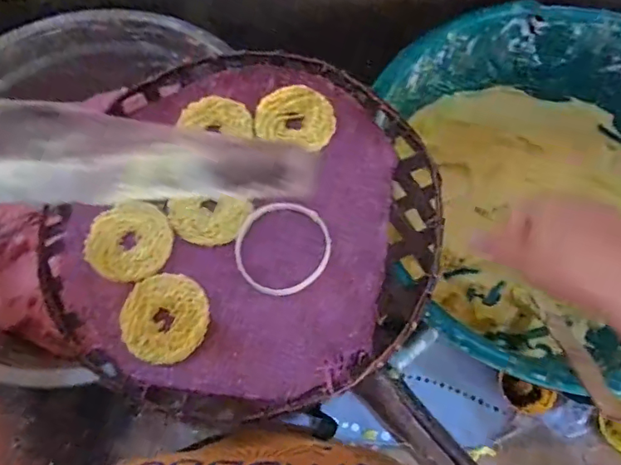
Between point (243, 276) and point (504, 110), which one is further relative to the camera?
point (504, 110)

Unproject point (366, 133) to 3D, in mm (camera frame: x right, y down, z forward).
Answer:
(58, -102, 512)

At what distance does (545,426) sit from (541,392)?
3.7 centimetres

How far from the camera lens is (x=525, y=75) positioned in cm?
65.9

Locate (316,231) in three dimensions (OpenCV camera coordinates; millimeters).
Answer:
(6, -1, 467)

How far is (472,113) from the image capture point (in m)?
0.655

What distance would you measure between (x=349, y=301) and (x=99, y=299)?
0.757 ft

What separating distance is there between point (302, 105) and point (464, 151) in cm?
24.6

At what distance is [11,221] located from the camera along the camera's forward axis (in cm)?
56.3

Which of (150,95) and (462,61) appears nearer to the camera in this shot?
(150,95)

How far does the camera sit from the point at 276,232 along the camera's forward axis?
1.550 ft

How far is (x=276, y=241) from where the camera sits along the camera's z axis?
469mm

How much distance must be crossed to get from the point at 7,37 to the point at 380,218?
0.469 metres

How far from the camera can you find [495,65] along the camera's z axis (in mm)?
652

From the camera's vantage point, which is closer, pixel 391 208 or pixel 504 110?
pixel 391 208

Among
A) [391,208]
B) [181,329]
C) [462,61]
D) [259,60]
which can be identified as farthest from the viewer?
[462,61]

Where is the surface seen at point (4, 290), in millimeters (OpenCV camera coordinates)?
(-344, 65, 561)

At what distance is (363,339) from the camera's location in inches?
17.16

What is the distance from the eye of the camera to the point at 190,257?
0.480m

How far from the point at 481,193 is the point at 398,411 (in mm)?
278

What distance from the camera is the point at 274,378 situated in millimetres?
426

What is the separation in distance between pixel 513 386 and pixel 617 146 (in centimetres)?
33.9

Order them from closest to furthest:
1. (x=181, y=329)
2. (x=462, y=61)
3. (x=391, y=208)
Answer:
1. (x=181, y=329)
2. (x=391, y=208)
3. (x=462, y=61)
